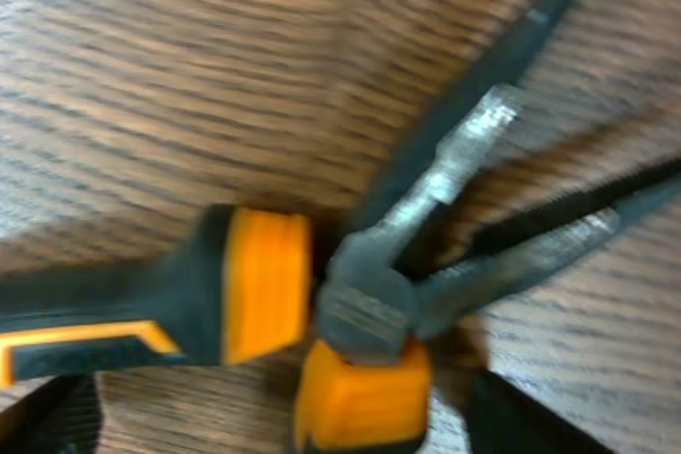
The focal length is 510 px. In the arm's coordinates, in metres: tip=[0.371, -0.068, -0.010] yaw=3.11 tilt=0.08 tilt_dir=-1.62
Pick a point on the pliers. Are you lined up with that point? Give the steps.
Pliers: at (205, 305)
Spot straight below the gripper: (282, 383)
Offset right in the image ≈ -0.011 m
Offset up in the image ≈ 0.027 m
Image right, in the arm's axes = (cos(yaw), sin(yaw)) = (cos(3.11), sin(3.11)) = (-1.000, 0.032)
Image up, in the arm's axes = (-sin(yaw), cos(yaw)) = (-0.032, -1.000)
Move = offset right * image right + offset up * image up = -0.011 * (-1.000, 0.032) + 0.027 * (-0.032, -1.000) = (0.010, -0.027) m
New position = tip + move = (0.371, -0.068) + (0.010, -0.027) = (0.381, -0.095) m
Distance to move = sqrt(0.010^2 + (-0.027)^2) = 0.029 m
Lined up (within 0.02 m)? 0.029 >= 0.02, so no
